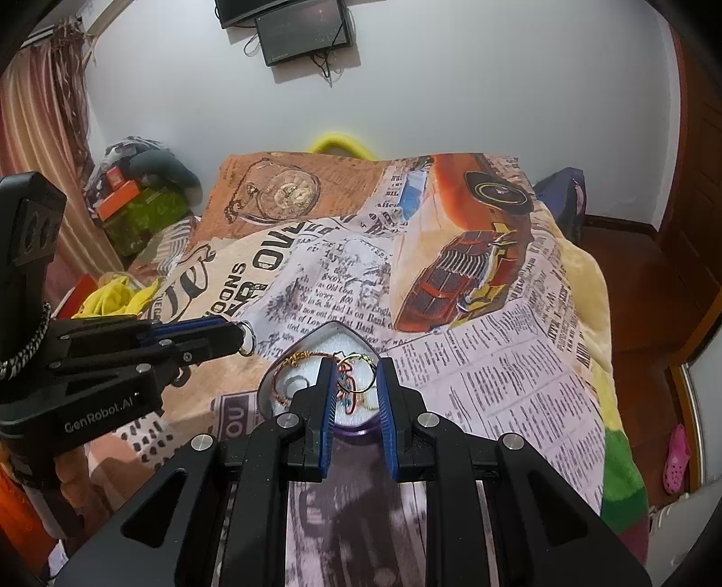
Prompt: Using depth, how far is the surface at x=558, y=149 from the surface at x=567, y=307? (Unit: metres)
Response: 1.270m

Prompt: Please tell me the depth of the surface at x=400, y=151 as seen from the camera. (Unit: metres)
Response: 1.167m

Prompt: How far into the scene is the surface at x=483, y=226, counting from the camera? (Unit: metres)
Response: 0.404m

